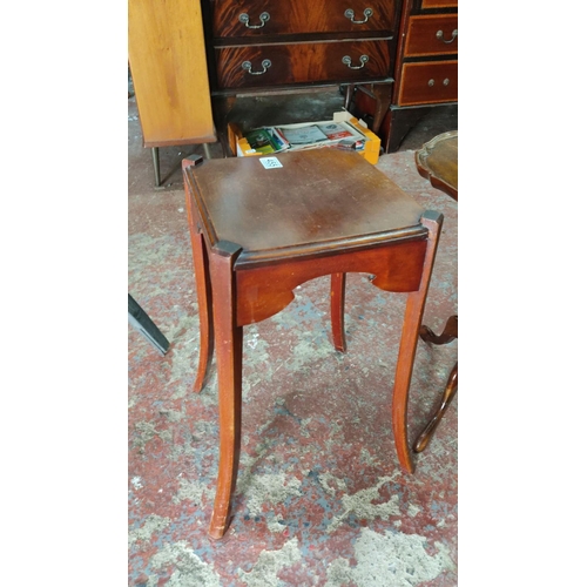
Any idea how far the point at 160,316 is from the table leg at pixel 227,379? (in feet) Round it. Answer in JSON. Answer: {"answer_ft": 2}
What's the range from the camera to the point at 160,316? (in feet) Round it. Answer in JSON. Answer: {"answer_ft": 5}
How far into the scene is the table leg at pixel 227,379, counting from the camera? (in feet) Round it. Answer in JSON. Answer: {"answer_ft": 3}
